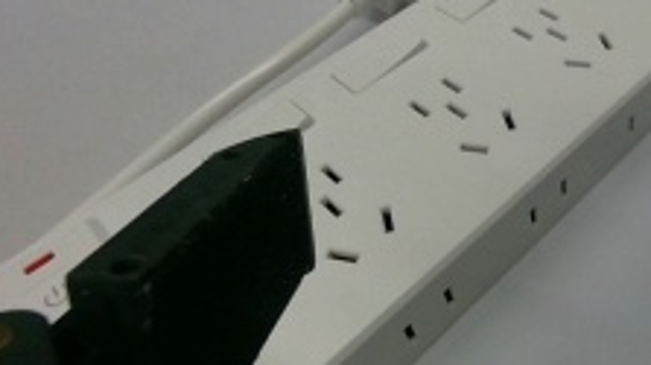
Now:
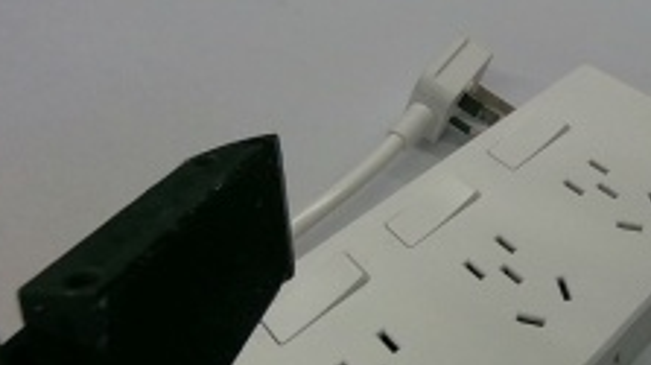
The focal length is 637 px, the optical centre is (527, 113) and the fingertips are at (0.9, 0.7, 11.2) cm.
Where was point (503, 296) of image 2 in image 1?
[447, 129]
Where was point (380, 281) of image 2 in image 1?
[325, 124]
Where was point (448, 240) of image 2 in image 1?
[393, 85]
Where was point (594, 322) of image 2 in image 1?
[537, 147]
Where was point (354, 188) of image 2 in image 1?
[304, 50]
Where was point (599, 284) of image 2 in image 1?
[545, 114]
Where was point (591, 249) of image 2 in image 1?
[537, 85]
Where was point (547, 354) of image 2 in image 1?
[489, 177]
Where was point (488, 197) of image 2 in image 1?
[436, 46]
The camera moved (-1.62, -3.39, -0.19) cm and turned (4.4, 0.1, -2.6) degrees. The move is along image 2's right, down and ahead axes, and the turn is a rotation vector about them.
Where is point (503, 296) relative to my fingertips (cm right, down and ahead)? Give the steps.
In image 1: (447, 129)
Lens distortion: small
Corrected for the turn = (447, 129) rotated by (-4.4, -0.1, 2.6) degrees = (444, 174)
Parallax in y = 174 - 296 = -122 px
Pixels from centre = 174 - 113 = 61 px
Depth = (focal length × move down - pixels from centre × move ahead) / parallax = (637 × (-3.39) - 61 × (-0.19)) / (-122) = (-2159.43 - (-11.59)) / (-122) = -2147.84 / (-122) = 17.6 cm
Right of the camera = (x - centre x) × depth / focal length = (503 - 527) × 17.6 / 637 = -0.7 cm
Down from the camera = (y - centre y) × depth / focal length = (296 - 113) × 17.6 / 637 = 5.1 cm
From the fingertips = (right, down, depth) - fingertips = (-0.7, 5.1, 17.6) - (0.9, 0.7, 11.2) = (-1.6, 4.4, 6.4) cm
Between the fingers? no
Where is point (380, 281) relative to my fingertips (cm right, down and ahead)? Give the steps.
In image 1: (325, 124)
Lens distortion: small
Corrected for the turn = (325, 124) rotated by (-4.4, -0.1, 2.6) degrees = (322, 164)
Parallax in y = 164 - 281 = -117 px
Pixels from centre = 164 - 113 = 51 px
Depth = (focal length × move down - pixels from centre × move ahead) / parallax = (637 × (-3.39) - 51 × (-0.19)) / (-117) = (-2159.43 - (-9.69)) / (-117) = -2149.74 / (-117) = 18.4 cm
Right of the camera = (x - centre x) × depth / focal length = (380 - 527) × 18.4 / 637 = -4.2 cm
Down from the camera = (y - centre y) × depth / focal length = (281 - 113) × 18.4 / 637 = 4.9 cm
From the fingertips = (right, down, depth) - fingertips = (-4.2, 4.9, 18.4) - (0.9, 0.7, 11.2) = (-5.1, 4.2, 7.2) cm
Between the fingers? no
